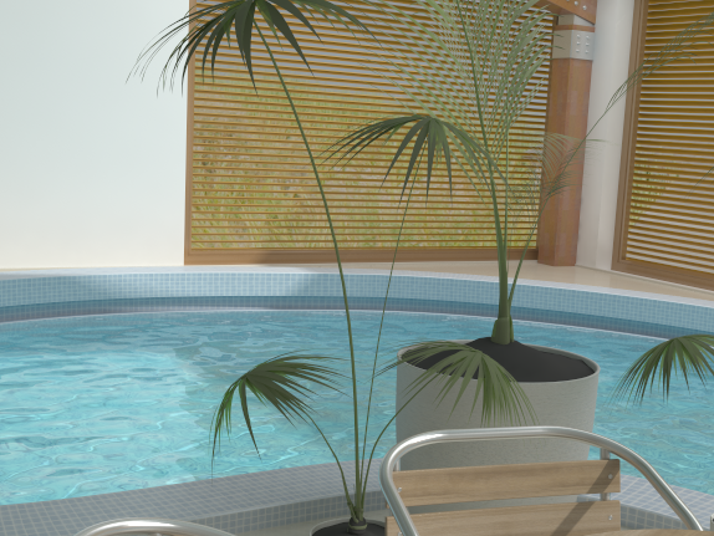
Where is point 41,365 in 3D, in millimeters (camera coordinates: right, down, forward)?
(-1993, 622, 7199)

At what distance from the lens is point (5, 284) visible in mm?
8469

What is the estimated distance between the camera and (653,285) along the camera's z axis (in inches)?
418

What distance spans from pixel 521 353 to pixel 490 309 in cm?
646

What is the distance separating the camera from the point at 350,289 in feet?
32.1

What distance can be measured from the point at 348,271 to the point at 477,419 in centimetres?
663

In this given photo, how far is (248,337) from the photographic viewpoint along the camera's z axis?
8.40 meters

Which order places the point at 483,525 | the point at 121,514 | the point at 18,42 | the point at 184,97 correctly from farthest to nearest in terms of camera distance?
1. the point at 184,97
2. the point at 18,42
3. the point at 121,514
4. the point at 483,525

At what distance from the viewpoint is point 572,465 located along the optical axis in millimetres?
2358

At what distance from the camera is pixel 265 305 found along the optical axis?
9.70 m

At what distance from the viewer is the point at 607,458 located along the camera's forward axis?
94.1 inches

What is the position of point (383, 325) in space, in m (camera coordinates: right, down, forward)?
(0.23, 0.48, 9.19)

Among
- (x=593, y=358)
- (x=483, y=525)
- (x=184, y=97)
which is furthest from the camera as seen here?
(x=184, y=97)

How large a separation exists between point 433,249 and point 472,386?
27.5ft

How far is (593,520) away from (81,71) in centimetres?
796

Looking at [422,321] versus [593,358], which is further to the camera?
[422,321]

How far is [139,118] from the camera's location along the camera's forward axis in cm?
977

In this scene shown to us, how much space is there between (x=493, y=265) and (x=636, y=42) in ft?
8.98

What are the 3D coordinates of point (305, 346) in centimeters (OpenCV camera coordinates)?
(-38, 58, 817)

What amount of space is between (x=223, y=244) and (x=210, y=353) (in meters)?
10.4

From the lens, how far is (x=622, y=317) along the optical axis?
9286 millimetres

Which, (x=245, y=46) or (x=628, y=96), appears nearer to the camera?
(x=245, y=46)

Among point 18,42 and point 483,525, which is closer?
point 483,525
